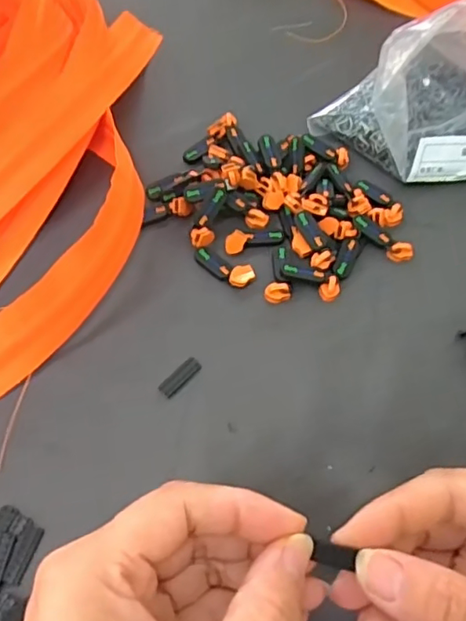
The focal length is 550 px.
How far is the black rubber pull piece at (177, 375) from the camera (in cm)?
28.5
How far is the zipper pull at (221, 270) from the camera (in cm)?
31.2
